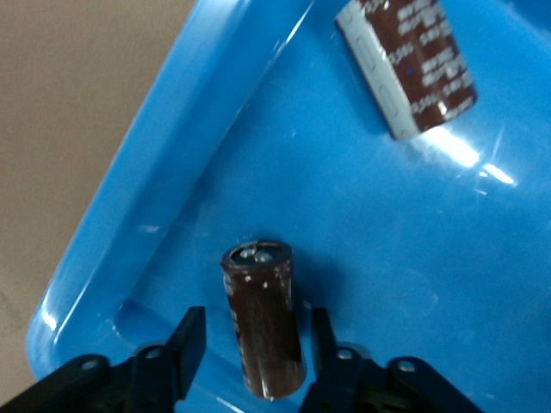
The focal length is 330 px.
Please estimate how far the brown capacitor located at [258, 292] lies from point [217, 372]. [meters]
~0.08 meters
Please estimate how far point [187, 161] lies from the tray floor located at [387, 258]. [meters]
~0.09 meters
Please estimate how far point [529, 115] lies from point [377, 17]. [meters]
~0.07 meters
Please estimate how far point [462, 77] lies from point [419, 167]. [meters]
~0.04 meters
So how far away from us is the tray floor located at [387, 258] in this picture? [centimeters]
The camera is 14 centimeters from the tray floor located at [387, 258].
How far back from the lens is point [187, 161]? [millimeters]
It's 126 millimeters away.
